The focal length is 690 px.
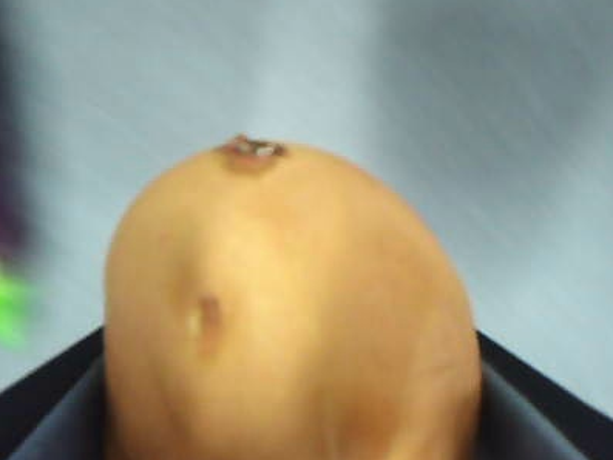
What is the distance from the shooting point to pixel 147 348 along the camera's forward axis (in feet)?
0.30

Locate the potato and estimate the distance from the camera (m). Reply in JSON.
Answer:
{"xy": [291, 361], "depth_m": 0.084}

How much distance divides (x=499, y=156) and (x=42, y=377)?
165 millimetres

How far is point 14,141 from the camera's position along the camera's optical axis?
24.4cm

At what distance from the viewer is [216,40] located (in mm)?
229

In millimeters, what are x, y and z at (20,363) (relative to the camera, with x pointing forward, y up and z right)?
(264, -50, -107)

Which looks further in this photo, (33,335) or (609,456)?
(33,335)

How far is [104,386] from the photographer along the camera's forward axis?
0.11 m

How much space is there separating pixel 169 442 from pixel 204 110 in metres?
0.16

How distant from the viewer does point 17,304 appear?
25.0 cm

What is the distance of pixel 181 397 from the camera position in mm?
88

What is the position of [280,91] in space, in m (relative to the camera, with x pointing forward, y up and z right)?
(0.230, 0.046, -0.009)

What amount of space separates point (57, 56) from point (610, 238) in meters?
0.19

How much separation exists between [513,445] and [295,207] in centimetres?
4.9

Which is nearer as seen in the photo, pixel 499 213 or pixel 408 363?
pixel 408 363

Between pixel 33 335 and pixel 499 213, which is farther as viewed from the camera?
pixel 33 335

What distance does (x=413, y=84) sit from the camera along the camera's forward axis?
0.735 feet

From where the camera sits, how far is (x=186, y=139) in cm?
23.8
